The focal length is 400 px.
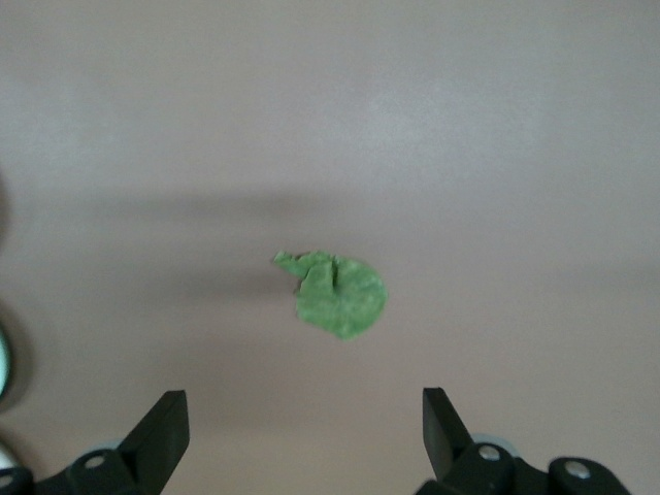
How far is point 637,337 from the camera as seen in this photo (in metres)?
0.49

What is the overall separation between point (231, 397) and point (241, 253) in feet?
0.65

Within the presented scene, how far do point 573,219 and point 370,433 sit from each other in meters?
0.37

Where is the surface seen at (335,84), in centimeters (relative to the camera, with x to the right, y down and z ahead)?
(0.4, -18.5, 44.5)

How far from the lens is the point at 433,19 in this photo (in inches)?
16.84

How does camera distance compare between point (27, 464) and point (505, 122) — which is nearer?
point (505, 122)

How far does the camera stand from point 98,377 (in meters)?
0.53

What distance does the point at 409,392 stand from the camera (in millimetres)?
520

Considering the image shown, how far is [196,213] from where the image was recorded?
0.48 m

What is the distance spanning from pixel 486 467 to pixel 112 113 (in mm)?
511

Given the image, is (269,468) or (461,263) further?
(269,468)

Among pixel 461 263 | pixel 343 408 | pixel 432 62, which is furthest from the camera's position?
pixel 343 408

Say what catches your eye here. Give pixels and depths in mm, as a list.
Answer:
- plate (5, 361): 510 mm
- lettuce (336, 295): 494 mm

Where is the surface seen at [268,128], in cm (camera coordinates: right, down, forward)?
(-7.3, -13.9, 45.7)

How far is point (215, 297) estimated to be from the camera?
0.50 meters

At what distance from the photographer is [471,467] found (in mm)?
98

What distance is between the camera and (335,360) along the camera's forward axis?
0.51 metres

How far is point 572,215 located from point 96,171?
0.57 metres
